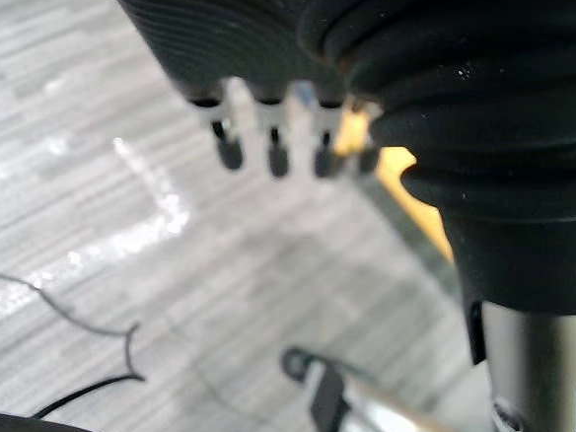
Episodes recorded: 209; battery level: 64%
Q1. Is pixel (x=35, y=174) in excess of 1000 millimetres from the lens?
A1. No.

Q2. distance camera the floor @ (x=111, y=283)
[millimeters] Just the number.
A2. 537

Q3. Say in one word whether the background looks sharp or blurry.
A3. blurry

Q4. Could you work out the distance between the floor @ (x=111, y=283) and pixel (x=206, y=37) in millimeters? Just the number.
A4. 570

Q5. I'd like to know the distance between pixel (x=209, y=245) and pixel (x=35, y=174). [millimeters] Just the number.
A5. 396

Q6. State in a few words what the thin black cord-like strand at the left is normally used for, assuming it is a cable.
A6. carrying power or signals

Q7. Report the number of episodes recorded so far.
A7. 209 episodes

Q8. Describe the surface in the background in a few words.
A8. grey, streaked, wood-look surface

